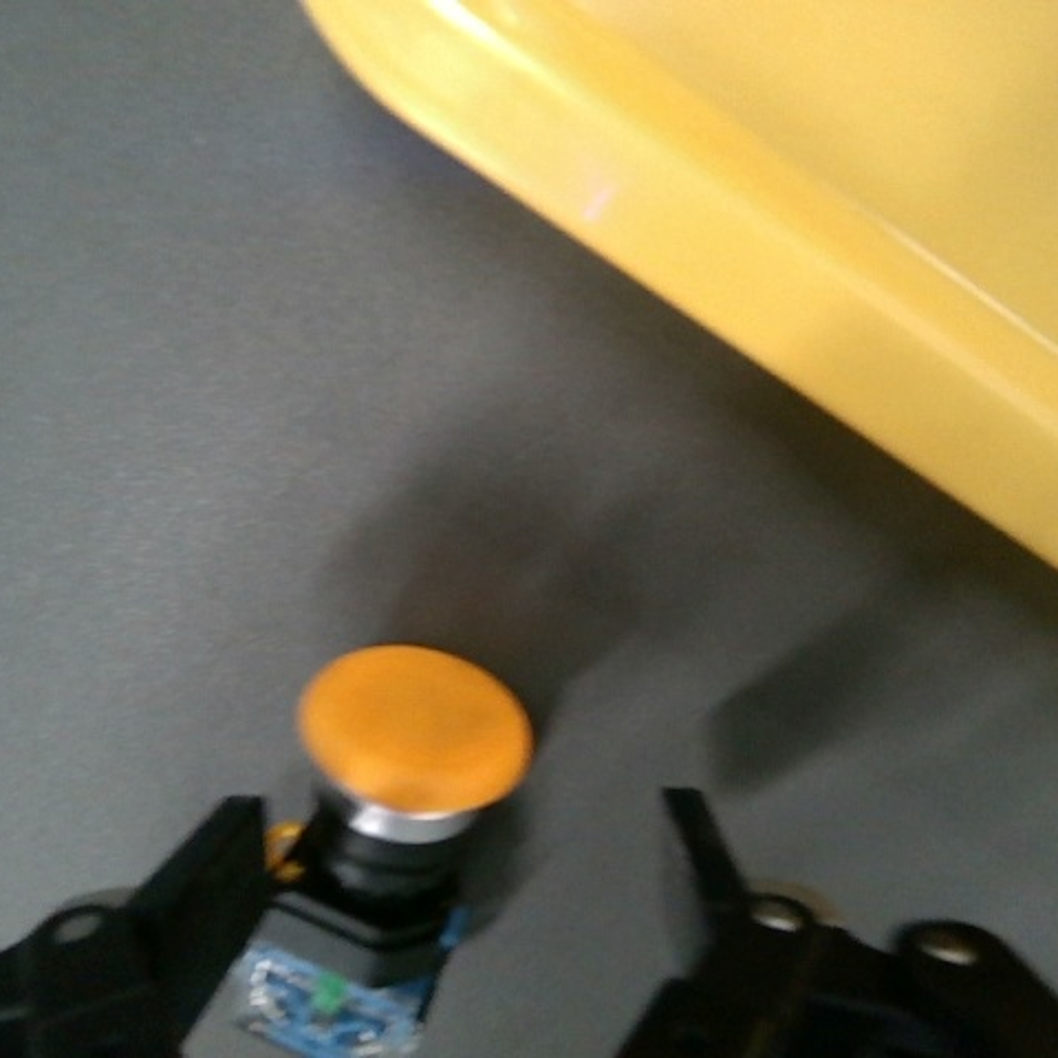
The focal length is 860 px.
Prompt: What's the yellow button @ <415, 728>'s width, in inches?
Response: 1.5 inches

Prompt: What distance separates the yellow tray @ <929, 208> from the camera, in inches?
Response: 5.0 inches

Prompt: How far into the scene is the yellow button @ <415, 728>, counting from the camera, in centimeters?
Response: 14.1 centimeters

